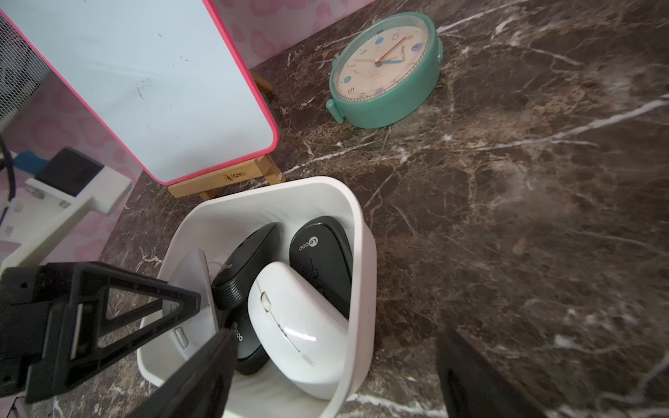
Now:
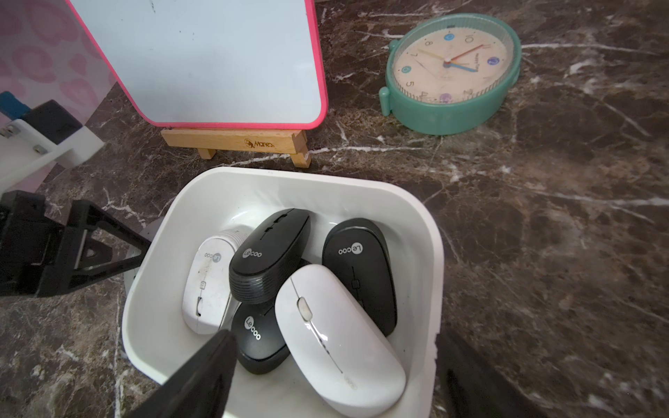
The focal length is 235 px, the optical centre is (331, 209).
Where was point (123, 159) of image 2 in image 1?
[152, 220]
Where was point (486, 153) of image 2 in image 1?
[428, 128]
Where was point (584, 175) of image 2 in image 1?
[522, 120]
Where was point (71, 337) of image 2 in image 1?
[119, 375]
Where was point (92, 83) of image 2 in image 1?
[130, 167]
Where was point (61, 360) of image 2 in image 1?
[112, 396]
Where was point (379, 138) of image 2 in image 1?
[338, 144]
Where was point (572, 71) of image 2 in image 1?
[498, 31]
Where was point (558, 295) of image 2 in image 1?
[510, 241]
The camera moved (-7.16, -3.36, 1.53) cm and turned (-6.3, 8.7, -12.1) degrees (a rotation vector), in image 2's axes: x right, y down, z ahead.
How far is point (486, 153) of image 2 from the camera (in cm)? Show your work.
In image 1: (428, 128)
Lens distortion: small
With the camera's turn undone = (428, 128) rotated by (6.3, -8.7, 12.1) degrees = (408, 122)
Parallax in x = 408 - 486 = -78 px
Pixels from centre = 408 - 331 = 77 px
Depth = (focal length * move right - pixels from centre * move ahead) / parallax = (235 * (-7.16) - 77 * 1.53) / (-78) = (-1682.6 - 117.81) / (-78) = -1800.41 / (-78) = 23.1 cm
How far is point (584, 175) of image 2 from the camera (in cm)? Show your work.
In image 1: (522, 120)
Lens distortion: small
With the camera's turn undone = (522, 120) rotated by (6.3, -8.7, 12.1) degrees = (490, 137)
Parallax in x = 490 - 584 = -94 px
Pixels from centre = 490 - 331 = 159 px
Depth = (focal length * move right - pixels from centre * move ahead) / parallax = (235 * (-7.16) - 159 * 1.53) / (-94) = (-1682.6 - 243.27) / (-94) = -1925.87 / (-94) = 20.5 cm
